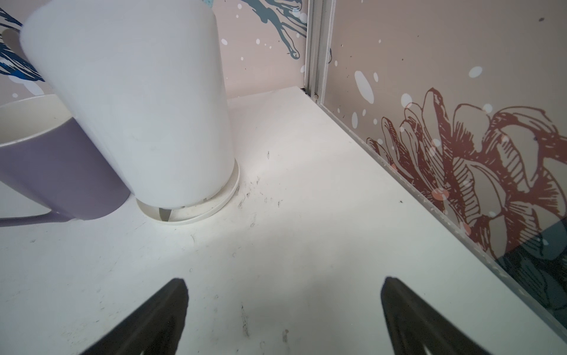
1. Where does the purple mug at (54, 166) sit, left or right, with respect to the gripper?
left
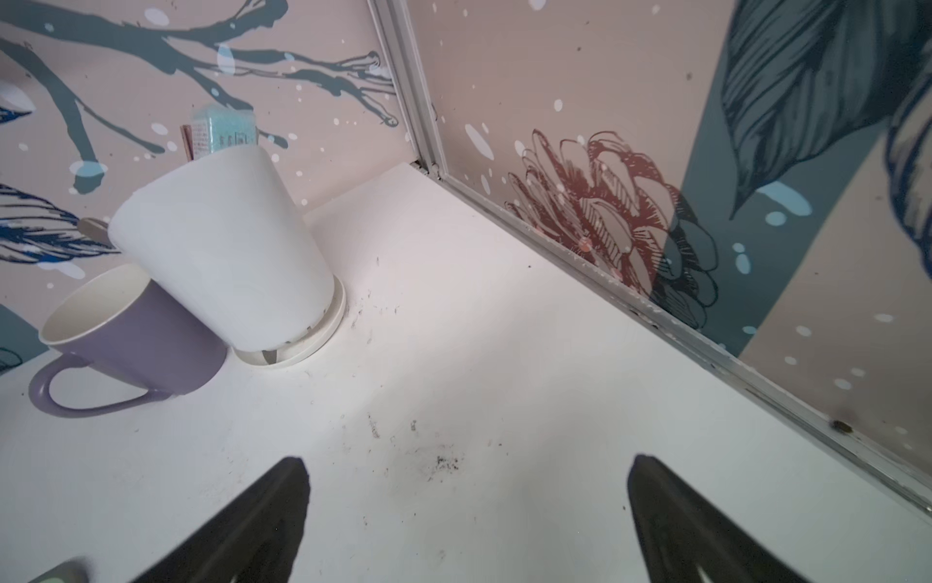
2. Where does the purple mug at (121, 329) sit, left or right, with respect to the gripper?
left
